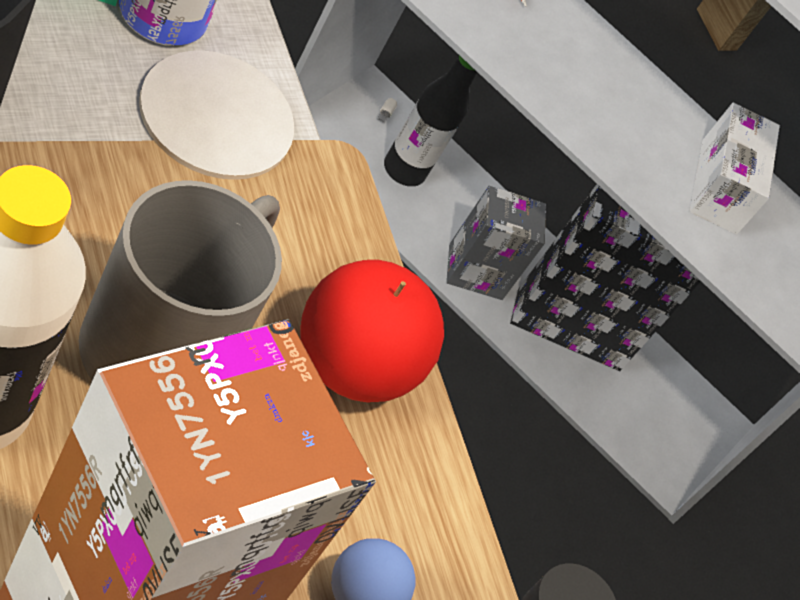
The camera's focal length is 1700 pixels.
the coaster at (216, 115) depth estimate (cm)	95.0
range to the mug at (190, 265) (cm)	85.1
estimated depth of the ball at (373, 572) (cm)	78.3
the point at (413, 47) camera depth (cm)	234.3
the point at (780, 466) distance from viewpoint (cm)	216.3
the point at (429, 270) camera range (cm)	211.7
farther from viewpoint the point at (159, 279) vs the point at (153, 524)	point at (159, 279)
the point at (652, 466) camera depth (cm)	207.4
